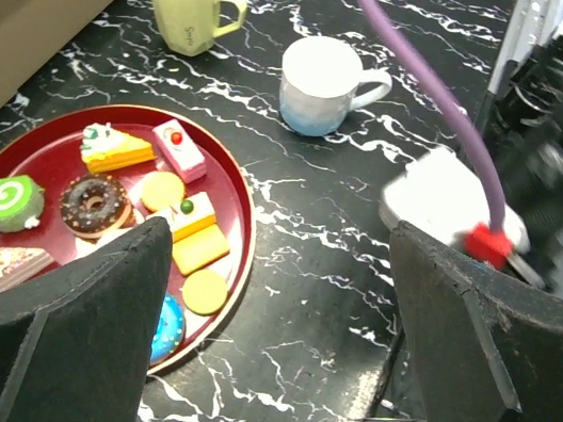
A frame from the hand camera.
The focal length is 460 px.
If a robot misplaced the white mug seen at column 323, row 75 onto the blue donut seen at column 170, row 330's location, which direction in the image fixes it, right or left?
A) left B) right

B

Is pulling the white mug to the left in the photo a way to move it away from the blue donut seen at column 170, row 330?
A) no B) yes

A

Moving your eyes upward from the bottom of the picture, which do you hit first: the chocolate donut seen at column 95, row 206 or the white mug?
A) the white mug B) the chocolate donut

B

